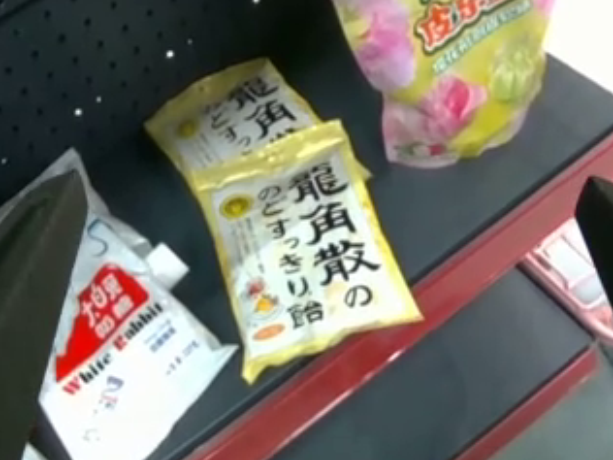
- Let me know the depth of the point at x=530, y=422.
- About 32.6 inches.
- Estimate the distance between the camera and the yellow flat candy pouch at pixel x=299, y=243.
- Its depth is about 19.0 inches.
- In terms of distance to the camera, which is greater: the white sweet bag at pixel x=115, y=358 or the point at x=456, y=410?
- The point at x=456, y=410 is more distant.
